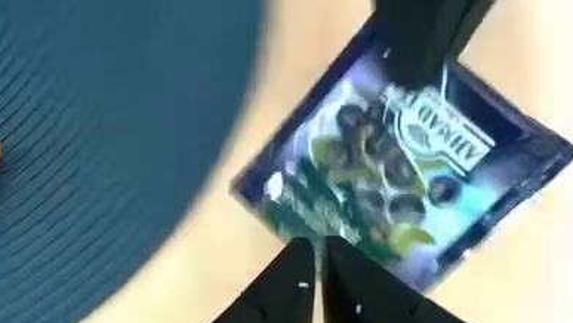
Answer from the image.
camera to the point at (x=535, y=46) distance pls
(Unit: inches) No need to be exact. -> 9 in
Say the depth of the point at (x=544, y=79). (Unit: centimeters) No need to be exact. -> 22 cm
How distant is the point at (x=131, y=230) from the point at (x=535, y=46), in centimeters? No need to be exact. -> 20 cm
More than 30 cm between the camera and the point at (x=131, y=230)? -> no
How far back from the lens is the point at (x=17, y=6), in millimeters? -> 202 mm
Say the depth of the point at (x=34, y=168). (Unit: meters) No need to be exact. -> 0.19 m
